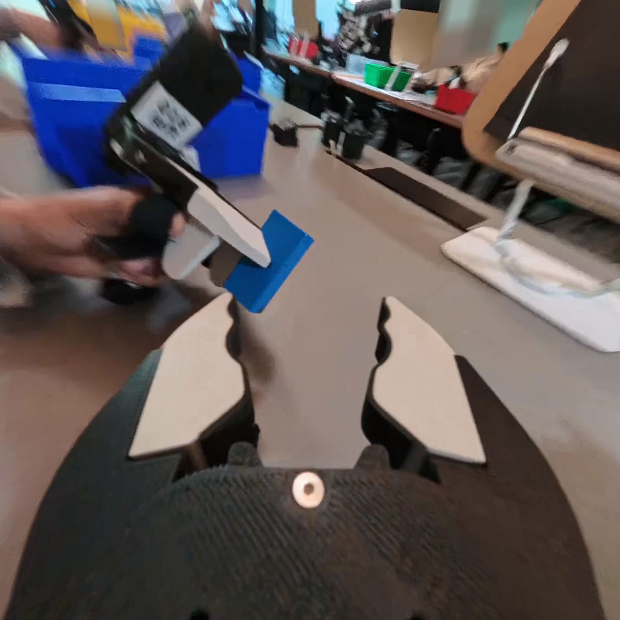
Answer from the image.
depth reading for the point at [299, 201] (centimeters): 41.8
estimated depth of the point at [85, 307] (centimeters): 22.1
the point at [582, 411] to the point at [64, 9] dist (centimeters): 114.3
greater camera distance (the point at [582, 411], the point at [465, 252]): point at [465, 252]
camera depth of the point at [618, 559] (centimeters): 15.7
